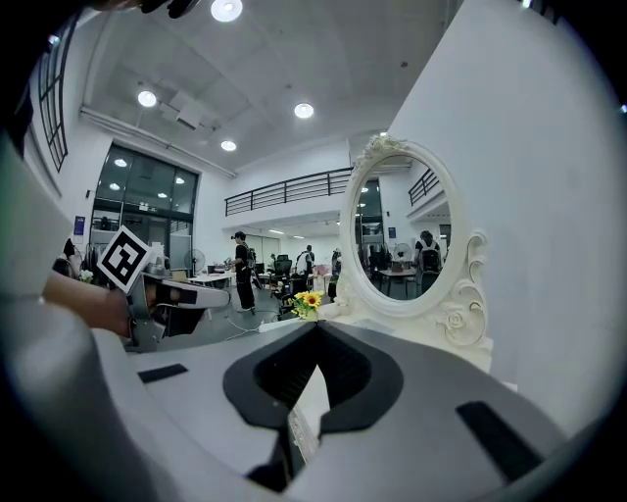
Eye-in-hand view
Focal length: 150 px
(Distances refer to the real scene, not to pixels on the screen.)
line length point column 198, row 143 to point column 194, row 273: 15.1 feet
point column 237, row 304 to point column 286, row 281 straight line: 5.0 feet
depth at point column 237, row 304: 10.4 feet
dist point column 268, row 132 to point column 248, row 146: 3.4 feet
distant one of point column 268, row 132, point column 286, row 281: Point column 268, row 132
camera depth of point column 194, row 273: 14.2 feet
